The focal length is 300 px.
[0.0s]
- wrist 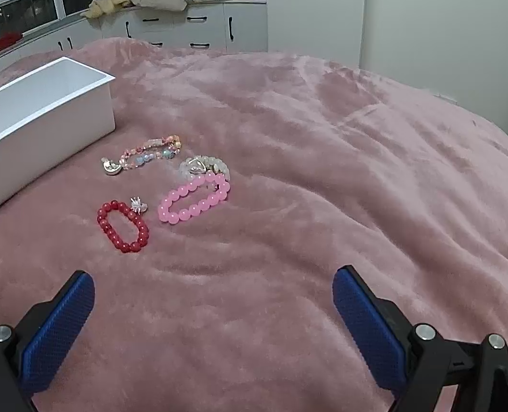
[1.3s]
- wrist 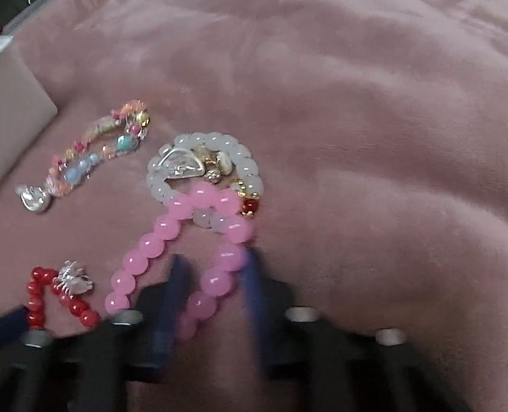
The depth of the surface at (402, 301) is 84 mm.
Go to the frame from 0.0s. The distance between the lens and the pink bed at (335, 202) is 299 mm.
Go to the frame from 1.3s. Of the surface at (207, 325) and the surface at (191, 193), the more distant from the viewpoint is the surface at (191, 193).
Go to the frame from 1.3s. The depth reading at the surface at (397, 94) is 112 mm.
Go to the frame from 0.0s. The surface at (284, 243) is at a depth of 260 mm.
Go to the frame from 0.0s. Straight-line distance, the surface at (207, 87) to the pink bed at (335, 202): 327 mm.
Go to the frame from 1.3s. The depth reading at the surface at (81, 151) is 181 mm.
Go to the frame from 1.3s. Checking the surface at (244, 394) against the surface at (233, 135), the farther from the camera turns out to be the surface at (233, 135).
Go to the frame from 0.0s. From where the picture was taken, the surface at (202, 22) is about 1414 mm away.
